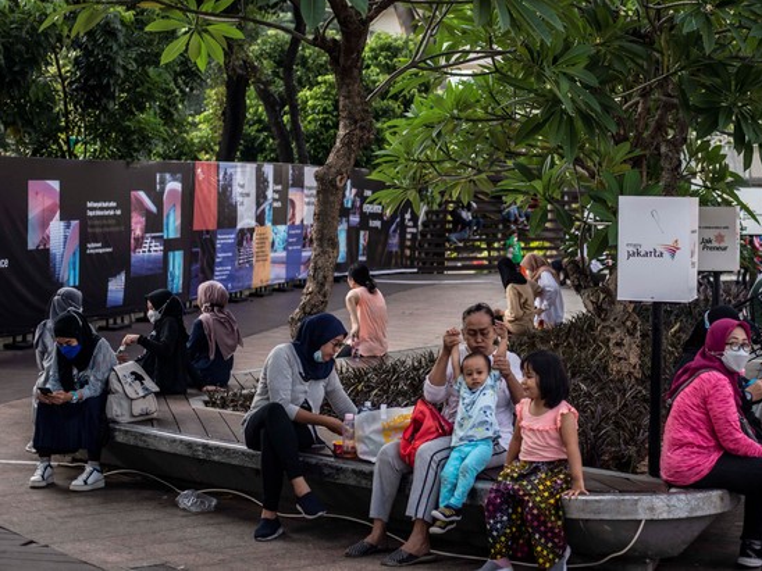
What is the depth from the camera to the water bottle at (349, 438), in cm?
925.0
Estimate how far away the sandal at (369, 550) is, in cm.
868.8
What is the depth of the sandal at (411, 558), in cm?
849.2
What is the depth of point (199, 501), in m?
9.99
